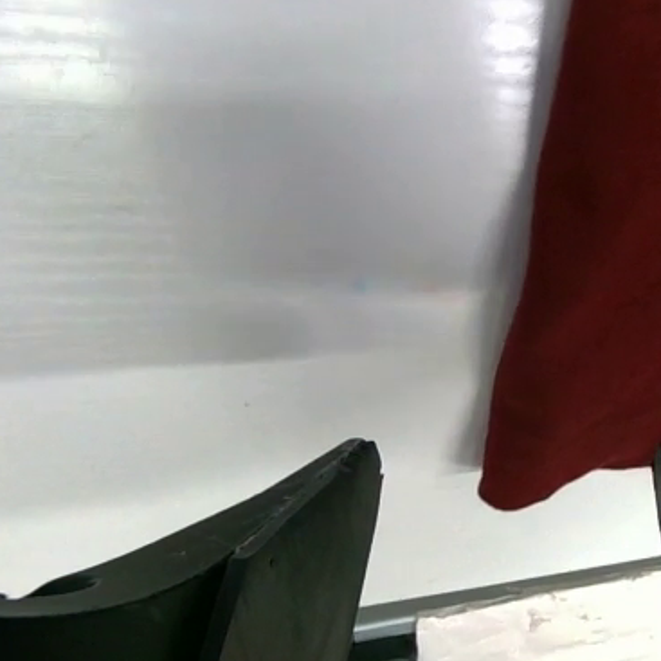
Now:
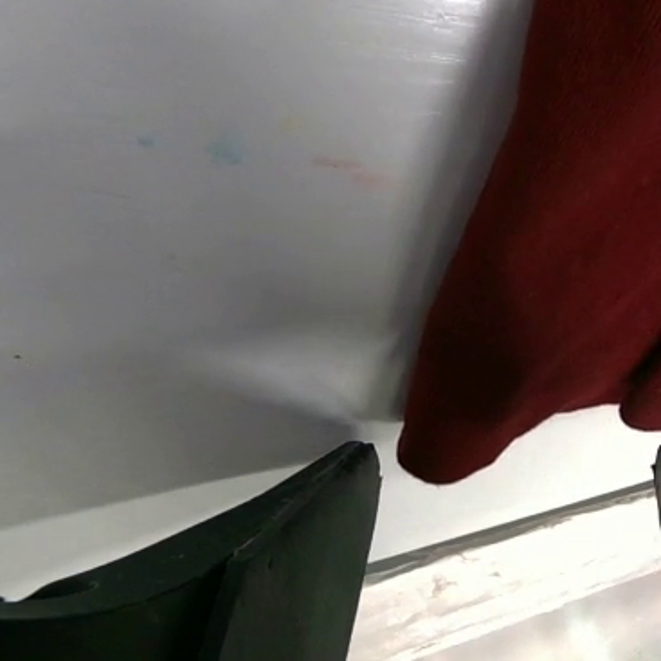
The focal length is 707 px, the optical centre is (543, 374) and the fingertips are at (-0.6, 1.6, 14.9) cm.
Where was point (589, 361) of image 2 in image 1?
[620, 426]
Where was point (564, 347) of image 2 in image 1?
[597, 417]
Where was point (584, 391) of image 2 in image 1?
[622, 451]
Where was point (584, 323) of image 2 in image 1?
[610, 399]
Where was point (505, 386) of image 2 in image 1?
[544, 436]
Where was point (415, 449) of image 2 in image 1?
[491, 488]
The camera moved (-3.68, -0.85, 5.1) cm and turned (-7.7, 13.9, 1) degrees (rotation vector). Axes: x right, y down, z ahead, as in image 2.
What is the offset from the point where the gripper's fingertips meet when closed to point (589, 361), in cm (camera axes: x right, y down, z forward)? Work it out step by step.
Same point in image 1: (620, 426)
Lens distortion: small
With the camera's turn undone = (620, 426) rotated by (7.7, -13.9, -1) degrees = (447, 331)
Parallax in x = 447 − 589 = -142 px
Pixels from centre = 447 − 543 = -96 px
Depth = (focal length × move right − pixels from centre × move ahead) / parallax = (707 × (-3.68) − (-96) × 5.1) / (-142) = (-2601.76 − (-489.6)) / (-142) = -2112.16 / (-142) = 14.9 cm
Right of the camera = (x − centre x) × depth / focal length = (589 − 543) × 14.9 / 707 = 1.0 cm
Down from the camera = (y − centre y) × depth / focal length = (361 − 374) × 14.9 / 707 = -0.3 cm
Offset = (right, down, depth) − fingertips = (1.0, -0.3, 14.9) − (-0.6, 1.6, 14.9) = (1.6, -1.9, 0.0) cm
Would closing now pinch that exact spot? maybe
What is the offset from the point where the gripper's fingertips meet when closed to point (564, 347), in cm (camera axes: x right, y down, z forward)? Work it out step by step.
Same point in image 1: (597, 417)
Lens distortion: small
With the camera's turn undone = (597, 417) rotated by (7.7, -13.9, -1) degrees = (424, 322)
Parallax in x = 424 − 564 = -140 px
Pixels from centre = 424 − 543 = -119 px
Depth = (focal length × move right − pixels from centre × move ahead) / parallax = (707 × (-3.68) − (-119) × 5.1) / (-140) = (-2601.76 − (-606.9)) / (-140) = -1994.86 / (-140) = 14.2 cm
Right of the camera = (x − centre x) × depth / focal length = (564 − 543) × 14.2 / 707 = 0.4 cm
Down from the camera = (y − centre y) × depth / focal length = (347 − 374) × 14.2 / 707 = -0.5 cm
Offset = (right, down, depth) − fingertips = (0.4, -0.5, 14.2) − (-0.6, 1.6, 14.9) = (1.0, -2.1, -0.7) cm
Would closing now pinch that exact spot? no
